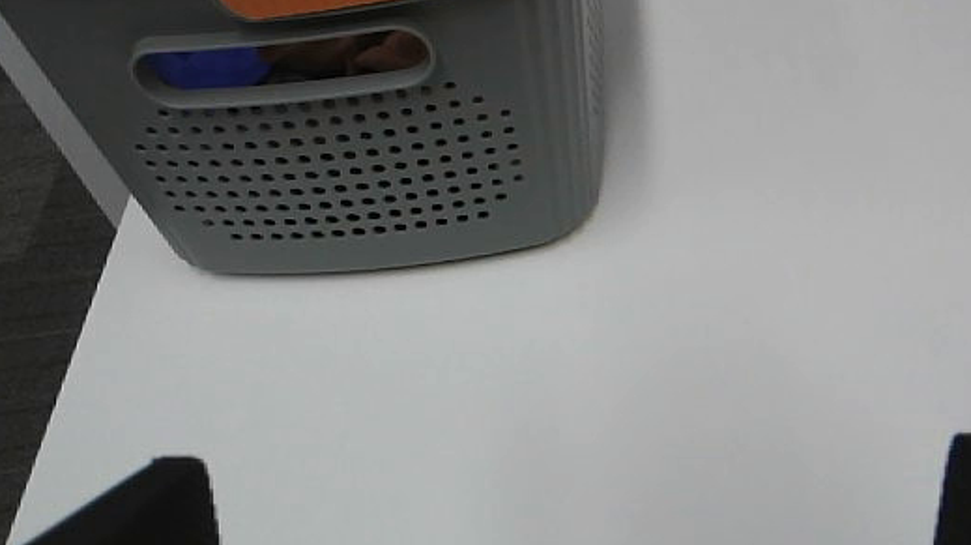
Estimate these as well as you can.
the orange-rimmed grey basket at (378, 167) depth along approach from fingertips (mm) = 310
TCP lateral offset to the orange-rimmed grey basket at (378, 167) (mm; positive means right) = -83
